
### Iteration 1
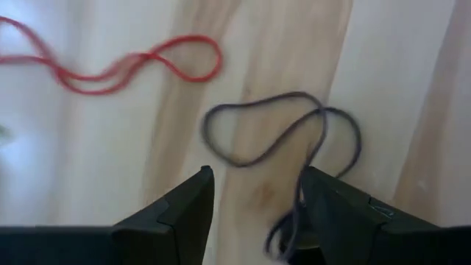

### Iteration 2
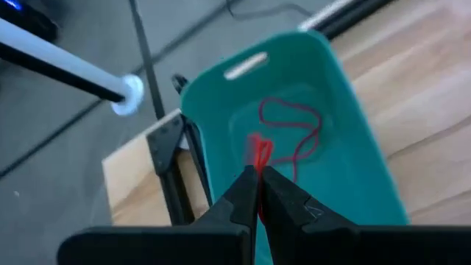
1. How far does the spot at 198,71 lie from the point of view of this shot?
55.2 inches
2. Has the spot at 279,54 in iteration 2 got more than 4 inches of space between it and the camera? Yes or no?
yes
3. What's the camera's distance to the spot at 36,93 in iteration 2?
85.3 inches
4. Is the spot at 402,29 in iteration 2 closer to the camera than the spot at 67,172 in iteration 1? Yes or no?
no
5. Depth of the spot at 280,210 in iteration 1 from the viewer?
5.0 inches
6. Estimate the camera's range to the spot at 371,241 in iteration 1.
2.4 inches
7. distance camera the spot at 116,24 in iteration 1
5.0 inches
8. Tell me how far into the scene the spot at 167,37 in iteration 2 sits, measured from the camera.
62.3 inches
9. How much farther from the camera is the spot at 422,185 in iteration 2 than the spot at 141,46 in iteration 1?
2.9 inches
